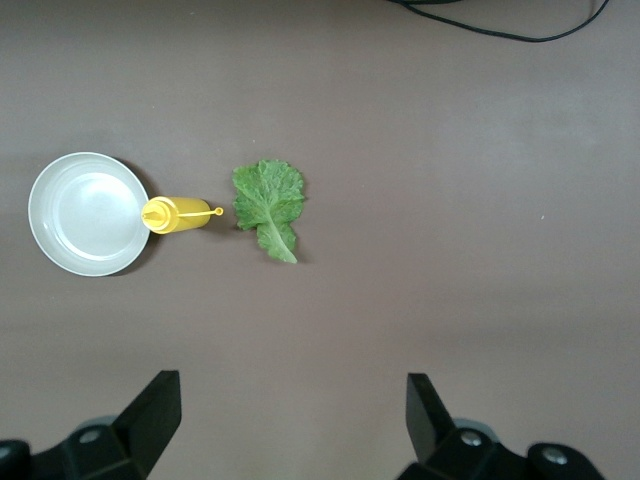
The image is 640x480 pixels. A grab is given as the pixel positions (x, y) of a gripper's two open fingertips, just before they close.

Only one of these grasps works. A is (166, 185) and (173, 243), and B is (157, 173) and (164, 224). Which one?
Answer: A

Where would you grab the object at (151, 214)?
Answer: [[164, 189], [171, 239]]

